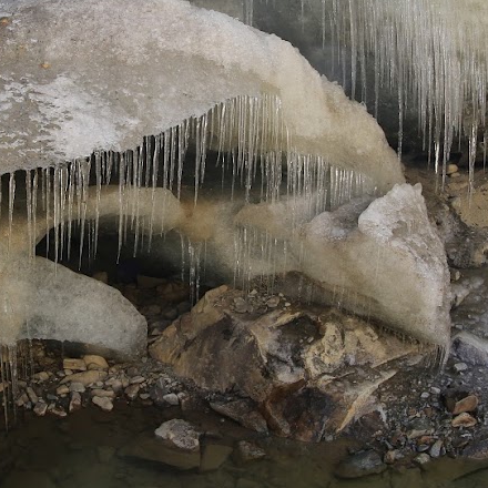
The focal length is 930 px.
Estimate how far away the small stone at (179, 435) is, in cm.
459.0
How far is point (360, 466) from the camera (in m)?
4.45
